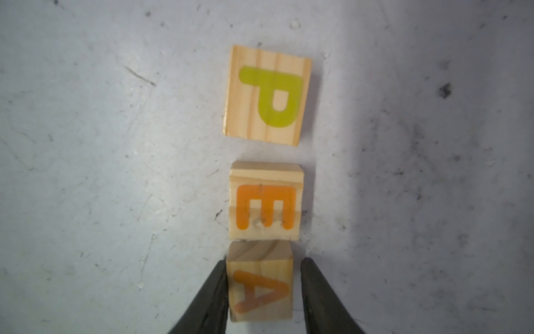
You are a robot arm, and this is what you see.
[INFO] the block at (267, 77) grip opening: 3 cm
